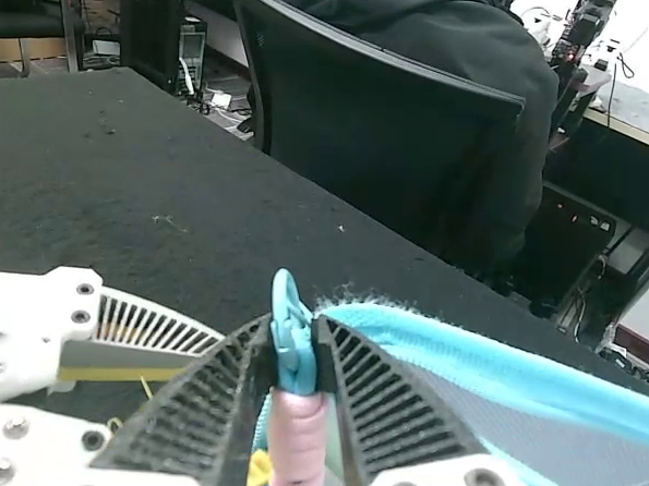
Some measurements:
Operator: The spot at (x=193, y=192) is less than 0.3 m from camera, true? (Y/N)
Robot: N
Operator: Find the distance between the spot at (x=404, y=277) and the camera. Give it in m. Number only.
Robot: 0.44
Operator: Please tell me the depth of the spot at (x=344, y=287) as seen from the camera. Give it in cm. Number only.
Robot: 41
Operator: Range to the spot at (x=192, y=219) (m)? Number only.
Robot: 0.43
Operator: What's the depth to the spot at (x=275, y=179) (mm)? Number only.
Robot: 507
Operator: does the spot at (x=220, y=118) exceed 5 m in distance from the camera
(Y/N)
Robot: N
